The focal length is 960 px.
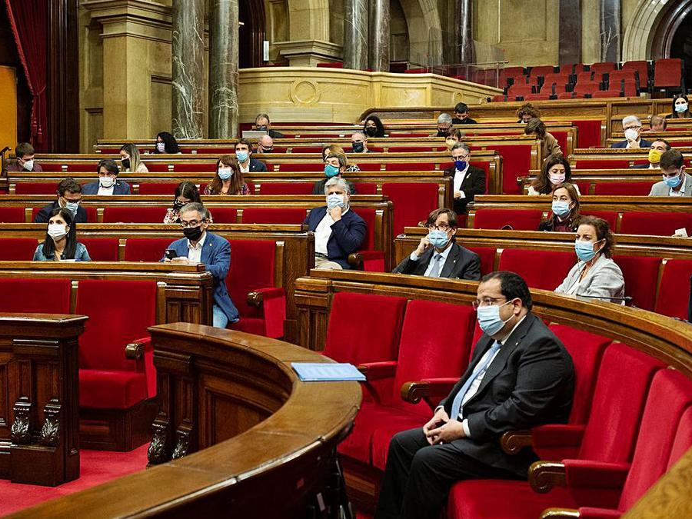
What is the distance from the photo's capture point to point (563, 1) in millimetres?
18048

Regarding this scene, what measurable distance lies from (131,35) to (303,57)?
367 centimetres

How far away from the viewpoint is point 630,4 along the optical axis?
18.0 m

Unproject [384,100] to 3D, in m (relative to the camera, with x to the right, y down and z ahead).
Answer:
(0.54, -2.23, 13.55)

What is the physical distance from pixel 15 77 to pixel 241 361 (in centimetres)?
1051

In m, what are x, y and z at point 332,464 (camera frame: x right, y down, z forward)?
(-0.03, 0.45, 2.12)

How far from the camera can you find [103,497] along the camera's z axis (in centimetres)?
148

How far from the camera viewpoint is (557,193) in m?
5.07

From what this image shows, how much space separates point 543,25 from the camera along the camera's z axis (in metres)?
18.6

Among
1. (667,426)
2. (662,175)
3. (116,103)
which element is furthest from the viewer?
(116,103)

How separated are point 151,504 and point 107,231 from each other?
419 cm

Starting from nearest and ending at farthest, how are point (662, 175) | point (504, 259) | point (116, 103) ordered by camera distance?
point (504, 259) < point (662, 175) < point (116, 103)

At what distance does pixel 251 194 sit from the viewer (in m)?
6.73

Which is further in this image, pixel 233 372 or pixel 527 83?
pixel 527 83

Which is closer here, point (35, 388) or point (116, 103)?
point (35, 388)

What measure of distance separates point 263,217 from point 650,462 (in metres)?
4.29

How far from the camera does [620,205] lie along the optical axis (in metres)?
5.43

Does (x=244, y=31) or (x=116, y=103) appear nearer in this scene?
(x=116, y=103)

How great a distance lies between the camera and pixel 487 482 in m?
2.72

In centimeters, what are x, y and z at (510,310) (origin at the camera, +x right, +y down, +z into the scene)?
(50, 15, 294)

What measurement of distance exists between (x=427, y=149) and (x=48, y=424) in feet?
19.2

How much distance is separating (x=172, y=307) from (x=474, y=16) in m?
15.9

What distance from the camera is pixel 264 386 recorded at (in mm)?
2747
